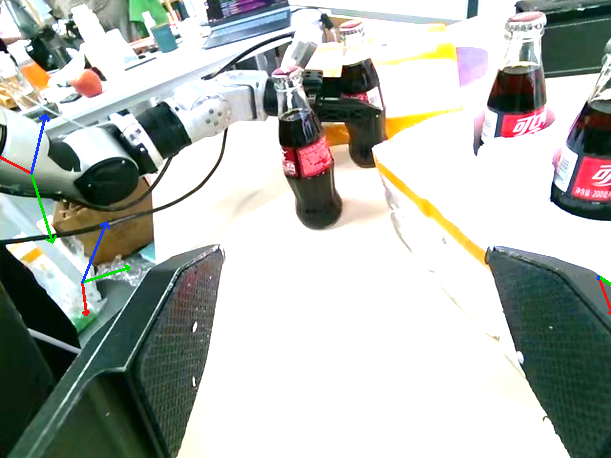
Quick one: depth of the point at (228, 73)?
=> About 45.1 centimetres
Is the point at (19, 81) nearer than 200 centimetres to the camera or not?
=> Yes
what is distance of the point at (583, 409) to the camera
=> About 6.6 centimetres
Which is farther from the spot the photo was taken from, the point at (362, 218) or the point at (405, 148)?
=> The point at (362, 218)
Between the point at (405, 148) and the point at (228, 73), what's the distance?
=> About 23.8 centimetres
